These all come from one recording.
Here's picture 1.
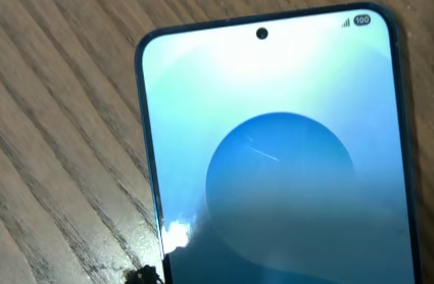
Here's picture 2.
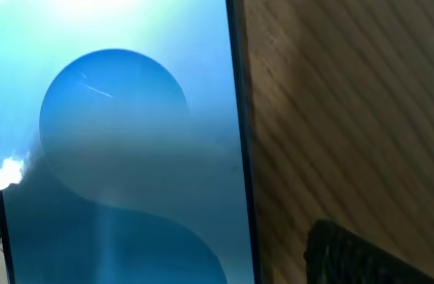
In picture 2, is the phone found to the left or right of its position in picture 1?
left
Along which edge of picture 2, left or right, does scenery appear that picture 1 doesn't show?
right
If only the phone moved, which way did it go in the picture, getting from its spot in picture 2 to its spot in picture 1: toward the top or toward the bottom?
toward the bottom
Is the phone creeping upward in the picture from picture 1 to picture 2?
yes
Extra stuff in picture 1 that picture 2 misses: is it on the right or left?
left
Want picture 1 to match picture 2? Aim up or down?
down
